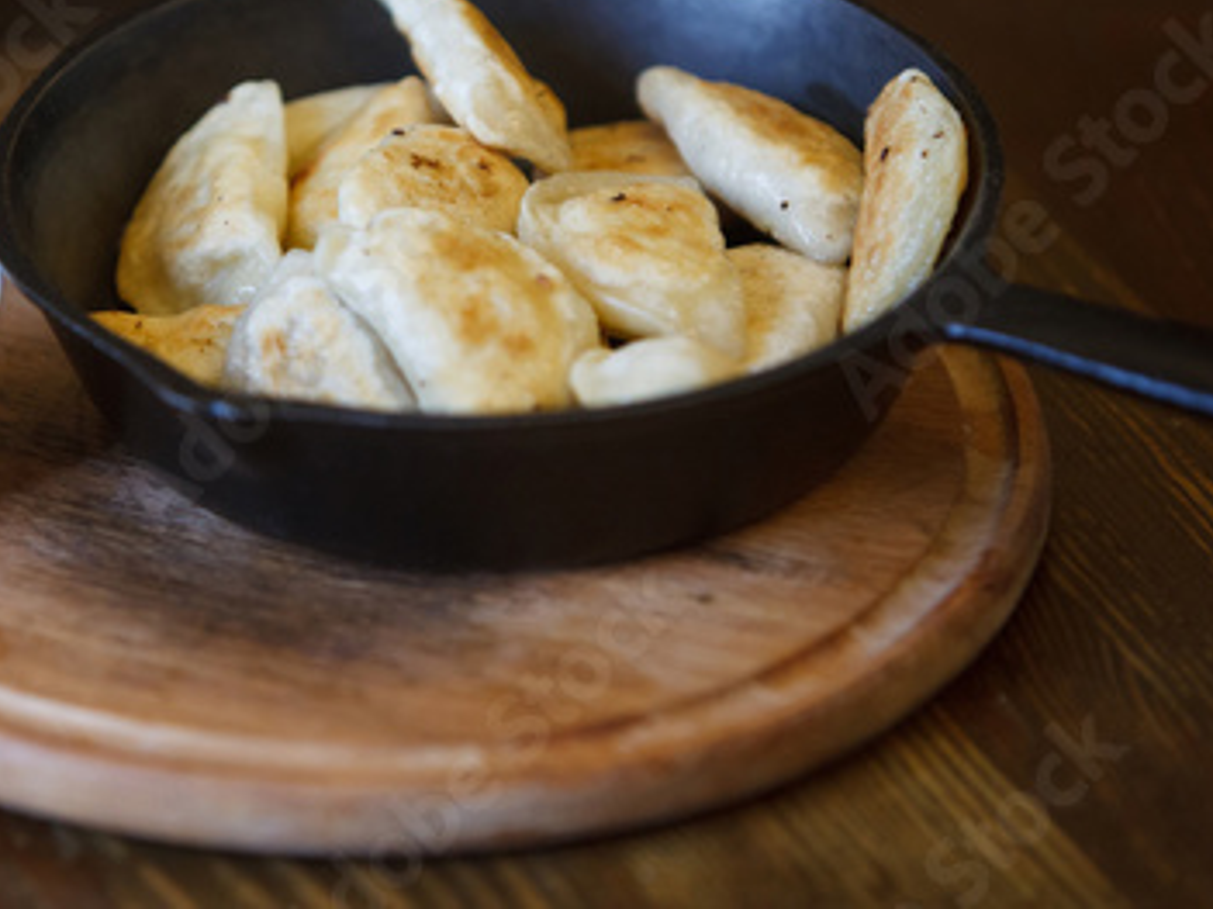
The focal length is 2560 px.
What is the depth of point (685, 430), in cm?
51.6
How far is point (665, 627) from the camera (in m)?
0.538
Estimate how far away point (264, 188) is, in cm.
63.9
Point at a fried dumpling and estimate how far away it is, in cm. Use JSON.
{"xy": [461, 309], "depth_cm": 54.7}
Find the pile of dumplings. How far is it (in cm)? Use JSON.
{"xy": [523, 229], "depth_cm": 60.3}
